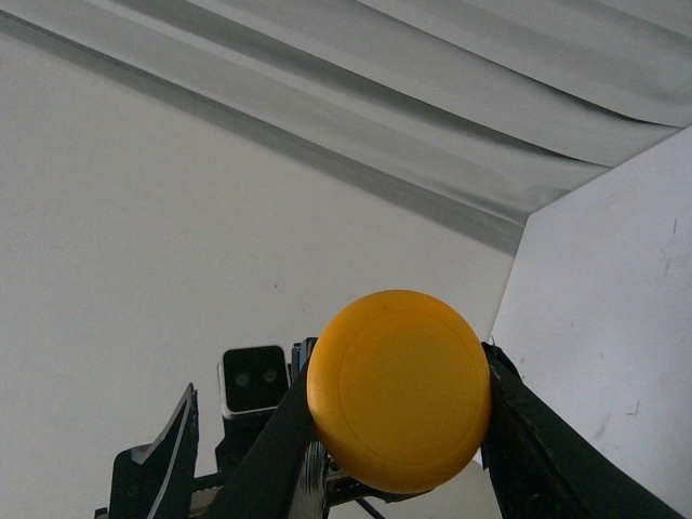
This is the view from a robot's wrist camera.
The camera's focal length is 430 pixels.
Query: How much distance separates the camera from the round yellow cap at pixel <398, 389>?
a. 5.5 cm b. 8.1 cm
Result: b
Query: How much distance separates the camera from the spot at pixel <513, 79>?
a. 314.2 cm b. 170.8 cm c. 92.8 cm d. 50.4 cm
Result: d
Query: What's the range from the camera to the spot at pixel <523, 442>?
a. 15.6 cm b. 1.6 cm c. 7.3 cm d. 3.4 cm
Result: c
Query: Next: the spot at pixel <600, 175> or the spot at pixel <614, 329>, which is closer to the camera?
a. the spot at pixel <600, 175> b. the spot at pixel <614, 329>
Result: b
Query: How long would a straight line from the spot at pixel <523, 442> to the round yellow cap at pixel <398, 389> be?
a. 1.2 cm b. 2.3 cm c. 0.7 cm d. 0.4 cm
Result: b
